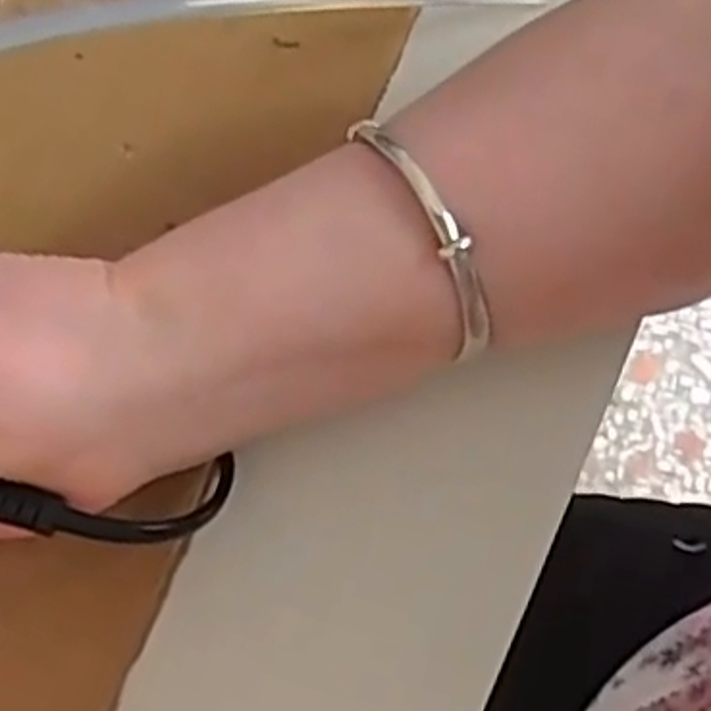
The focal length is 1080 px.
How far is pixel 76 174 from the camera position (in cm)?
31.0

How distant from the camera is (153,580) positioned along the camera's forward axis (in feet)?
0.921

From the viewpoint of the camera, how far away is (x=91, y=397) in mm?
228

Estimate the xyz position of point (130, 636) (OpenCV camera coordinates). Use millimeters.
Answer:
(-53, 65, 278)

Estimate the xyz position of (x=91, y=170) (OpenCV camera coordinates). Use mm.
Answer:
(-75, -54, 310)

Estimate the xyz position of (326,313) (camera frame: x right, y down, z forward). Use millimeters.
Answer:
(-6, -10, 237)

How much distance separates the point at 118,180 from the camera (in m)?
0.313

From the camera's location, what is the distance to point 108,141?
1.014ft

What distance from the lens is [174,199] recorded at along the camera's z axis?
31.7 cm

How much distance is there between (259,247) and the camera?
0.234 m

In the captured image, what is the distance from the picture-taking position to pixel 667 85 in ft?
0.780

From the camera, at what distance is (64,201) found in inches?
12.24
